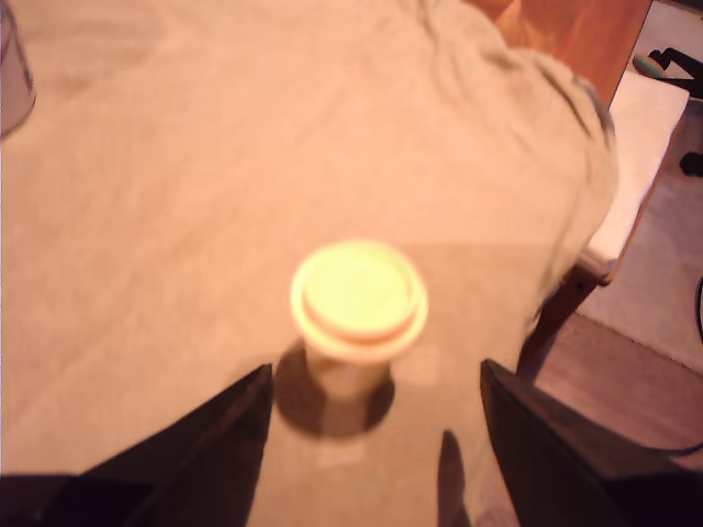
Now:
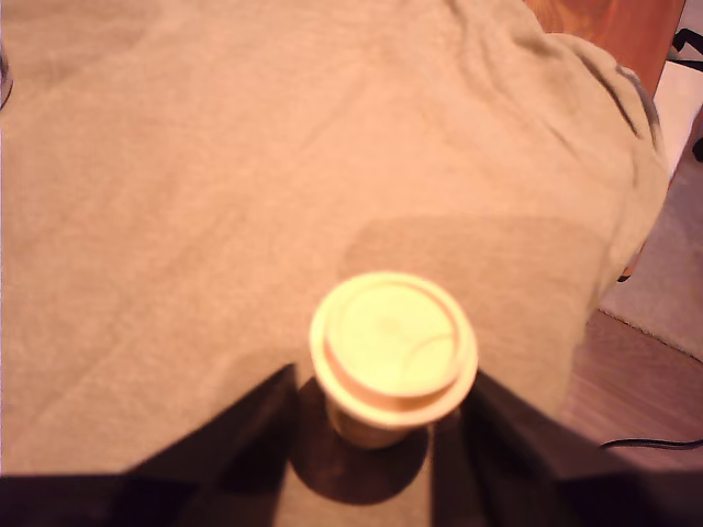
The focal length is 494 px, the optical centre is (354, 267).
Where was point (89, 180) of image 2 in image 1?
[104, 177]
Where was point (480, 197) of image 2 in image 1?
[448, 191]
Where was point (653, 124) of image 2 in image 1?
[606, 128]
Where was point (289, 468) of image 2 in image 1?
[275, 409]
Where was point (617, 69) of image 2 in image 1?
[574, 80]
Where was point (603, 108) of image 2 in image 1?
[561, 114]
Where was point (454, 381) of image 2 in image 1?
[408, 323]
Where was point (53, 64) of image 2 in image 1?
[70, 78]
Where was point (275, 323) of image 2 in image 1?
[266, 295]
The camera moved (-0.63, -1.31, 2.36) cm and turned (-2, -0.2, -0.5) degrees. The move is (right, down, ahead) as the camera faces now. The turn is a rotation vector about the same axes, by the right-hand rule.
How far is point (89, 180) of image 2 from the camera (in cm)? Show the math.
Match in image 1: (104, 177)
Lens distortion: small
Corrected for the turn = (104, 177) rotated by (2, 0.2, 0.5) degrees = (105, 157)
Parallax in y = 157 - 180 = -23 px
Pixels from centre = 157 - 267 = -110 px
Depth = (focal length · move down - pixels from centre · move ahead) / parallax = (494 · (-1.31) - (-110) · 2.36) / (-23) = (-647.14 - (-259.6)) / (-23) = -387.54 / (-23) = 16.8 cm
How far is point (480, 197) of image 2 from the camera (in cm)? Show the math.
Match in image 1: (448, 191)
Lens distortion: small
Corrected for the turn = (448, 191) rotated by (2, 0.2, 0.5) degrees = (451, 174)
Parallax in x = 451 - 480 = -29 px
Pixels from centre = 451 - 354 = 97 px
Depth = (focal length · move right - pixels from centre · move ahead) / parallax = (494 · (-0.63) - 97 · 2.36) / (-29) = (-311.22 - 228.92) / (-29) = -540.14 / (-29) = 18.6 cm
